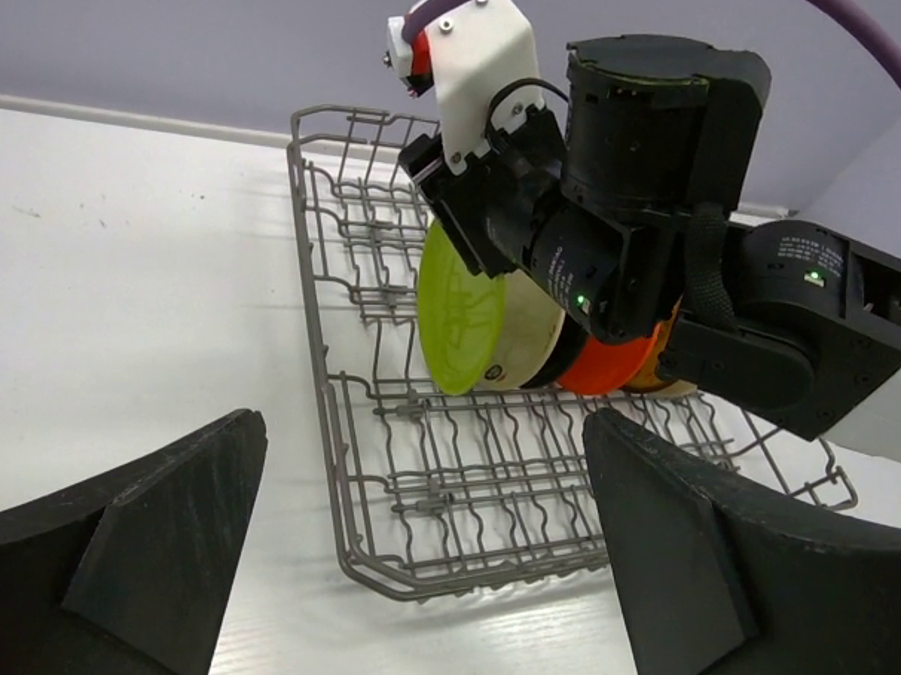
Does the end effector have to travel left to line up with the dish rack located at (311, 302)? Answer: Yes
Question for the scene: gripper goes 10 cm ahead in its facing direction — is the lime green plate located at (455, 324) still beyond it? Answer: Yes
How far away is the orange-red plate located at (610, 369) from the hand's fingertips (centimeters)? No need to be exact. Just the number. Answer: 38
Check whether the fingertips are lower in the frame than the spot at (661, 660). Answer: No
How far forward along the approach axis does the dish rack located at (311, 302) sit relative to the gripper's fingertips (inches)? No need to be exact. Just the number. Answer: 9
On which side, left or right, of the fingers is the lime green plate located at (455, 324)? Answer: right
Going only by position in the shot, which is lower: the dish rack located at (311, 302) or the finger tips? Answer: The finger tips
